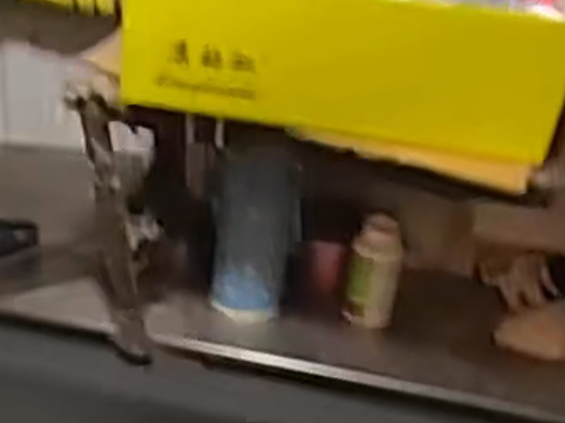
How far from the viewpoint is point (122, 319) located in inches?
40.81

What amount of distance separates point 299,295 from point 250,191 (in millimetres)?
137

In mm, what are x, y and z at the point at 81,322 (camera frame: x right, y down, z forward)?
(-196, 109, 1065)

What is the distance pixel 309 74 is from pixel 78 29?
1.297 ft

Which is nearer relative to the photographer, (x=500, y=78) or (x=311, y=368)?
(x=500, y=78)

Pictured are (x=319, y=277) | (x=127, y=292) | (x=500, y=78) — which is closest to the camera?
(x=500, y=78)

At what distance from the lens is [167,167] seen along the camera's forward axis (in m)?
1.11

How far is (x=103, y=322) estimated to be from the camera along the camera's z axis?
3.490ft

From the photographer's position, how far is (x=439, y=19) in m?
0.81

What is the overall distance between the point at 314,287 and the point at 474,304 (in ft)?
0.64

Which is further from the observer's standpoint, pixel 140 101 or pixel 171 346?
pixel 171 346

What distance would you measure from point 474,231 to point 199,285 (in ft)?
0.99

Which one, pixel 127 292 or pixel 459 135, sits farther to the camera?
pixel 127 292

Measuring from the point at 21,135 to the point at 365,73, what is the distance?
1.784 ft

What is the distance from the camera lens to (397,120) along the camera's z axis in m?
0.84

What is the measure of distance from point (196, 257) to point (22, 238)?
177 millimetres

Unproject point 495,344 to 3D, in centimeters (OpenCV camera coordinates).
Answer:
(21.1, 13.3, 111.0)

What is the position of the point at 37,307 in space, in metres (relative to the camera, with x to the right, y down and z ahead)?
(-0.240, 0.094, 1.066)

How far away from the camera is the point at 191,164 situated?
1.10 metres

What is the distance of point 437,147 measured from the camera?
84.3cm

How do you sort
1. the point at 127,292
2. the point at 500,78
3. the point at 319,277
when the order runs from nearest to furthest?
the point at 500,78 < the point at 127,292 < the point at 319,277

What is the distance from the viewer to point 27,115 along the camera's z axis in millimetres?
1226

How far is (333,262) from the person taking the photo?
1.12m
